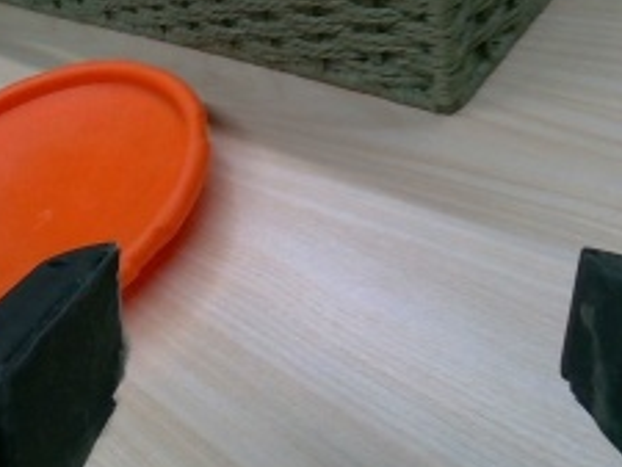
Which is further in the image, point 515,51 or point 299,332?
point 515,51

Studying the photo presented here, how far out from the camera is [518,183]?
7.82 inches

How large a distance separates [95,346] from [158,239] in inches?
4.51

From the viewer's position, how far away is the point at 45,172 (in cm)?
25.3

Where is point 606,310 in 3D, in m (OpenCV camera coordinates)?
(0.042, 0.011, 0.088)

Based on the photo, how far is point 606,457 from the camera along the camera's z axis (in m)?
0.141

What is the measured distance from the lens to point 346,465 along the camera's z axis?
0.502 ft

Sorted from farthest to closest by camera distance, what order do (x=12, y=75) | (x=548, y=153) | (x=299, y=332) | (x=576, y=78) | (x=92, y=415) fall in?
(x=12, y=75), (x=576, y=78), (x=548, y=153), (x=299, y=332), (x=92, y=415)

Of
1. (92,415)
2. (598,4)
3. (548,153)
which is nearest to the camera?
(92,415)

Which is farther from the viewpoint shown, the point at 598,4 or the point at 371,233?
the point at 598,4

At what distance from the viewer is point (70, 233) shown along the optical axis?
0.752ft

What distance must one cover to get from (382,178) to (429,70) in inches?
1.66

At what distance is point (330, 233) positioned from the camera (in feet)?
0.667

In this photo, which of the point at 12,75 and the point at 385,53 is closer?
the point at 385,53

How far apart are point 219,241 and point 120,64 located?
10.5cm

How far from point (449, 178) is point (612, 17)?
10.4cm

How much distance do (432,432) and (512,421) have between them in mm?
20

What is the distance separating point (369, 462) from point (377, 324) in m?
0.040

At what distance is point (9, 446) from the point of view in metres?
0.062

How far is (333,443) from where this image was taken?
0.517 feet

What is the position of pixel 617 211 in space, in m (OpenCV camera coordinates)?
(0.092, -0.007, 0.183)

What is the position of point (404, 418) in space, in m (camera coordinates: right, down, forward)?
(0.024, 0.048, 0.157)

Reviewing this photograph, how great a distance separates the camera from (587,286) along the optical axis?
0.304ft
